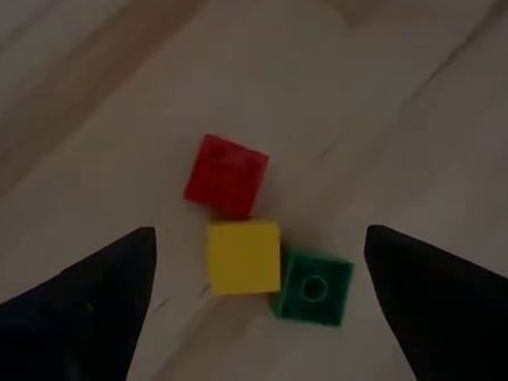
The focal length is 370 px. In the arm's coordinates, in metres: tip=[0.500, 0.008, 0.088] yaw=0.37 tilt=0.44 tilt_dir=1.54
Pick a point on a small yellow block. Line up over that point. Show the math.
Small yellow block: pixel (244, 243)
Spot straight below the gripper: (233, 228)
Gap right in the picture ≈ 0.005 m
Gap up in the picture ≈ -0.006 m
Picture right, in the arm's axes = (cos(yaw), sin(yaw)) = (cos(0.37), sin(0.37)) = (0.932, 0.362)
Picture up, in the arm's axes = (-sin(yaw), cos(yaw)) = (-0.362, 0.932)
Move = gap right × picture right + gap up × picture up = 0.005 × (0.932, 0.362) + (-0.006) × (-0.362, 0.932) = (0.007, -0.004) m
Goal = tip + move = (0.500, 0.008) + (0.007, -0.004) = (0.507, 0.004) m
Length of the move = √(0.007² + (-0.004)²) = 0.008 m
Lined up already (within 0.02 m)? 0.008 < 0.02, so yes
